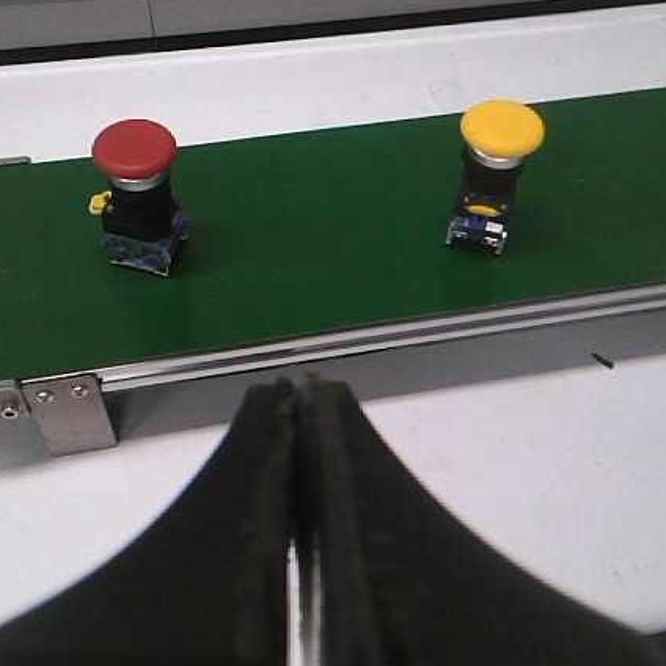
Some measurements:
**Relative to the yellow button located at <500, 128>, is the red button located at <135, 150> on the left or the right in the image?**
Left

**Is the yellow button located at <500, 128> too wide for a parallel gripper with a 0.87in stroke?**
Yes

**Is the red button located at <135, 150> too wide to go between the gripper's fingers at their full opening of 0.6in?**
Yes

